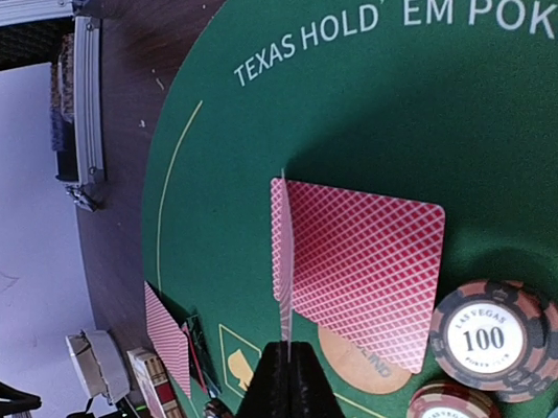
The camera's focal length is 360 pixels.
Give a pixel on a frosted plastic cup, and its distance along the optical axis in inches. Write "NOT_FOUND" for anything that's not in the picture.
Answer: NOT_FOUND
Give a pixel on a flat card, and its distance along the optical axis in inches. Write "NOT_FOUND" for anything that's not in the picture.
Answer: x=367, y=271, 5.0 inches
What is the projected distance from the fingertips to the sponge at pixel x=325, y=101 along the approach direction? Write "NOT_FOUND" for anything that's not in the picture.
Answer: NOT_FOUND
